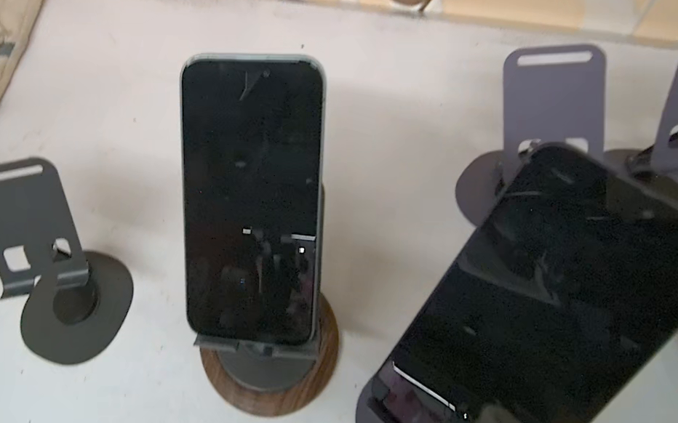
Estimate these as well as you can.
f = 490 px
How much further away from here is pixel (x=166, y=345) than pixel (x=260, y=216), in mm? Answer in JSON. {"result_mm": 88}
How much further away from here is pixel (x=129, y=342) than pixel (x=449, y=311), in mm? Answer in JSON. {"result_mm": 91}
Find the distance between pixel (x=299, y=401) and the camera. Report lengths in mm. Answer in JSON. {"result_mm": 320}
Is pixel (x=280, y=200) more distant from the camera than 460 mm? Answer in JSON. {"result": false}
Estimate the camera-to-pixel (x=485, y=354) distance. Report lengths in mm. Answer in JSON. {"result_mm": 239}
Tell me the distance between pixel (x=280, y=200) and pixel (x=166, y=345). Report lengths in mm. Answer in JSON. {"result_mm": 159}
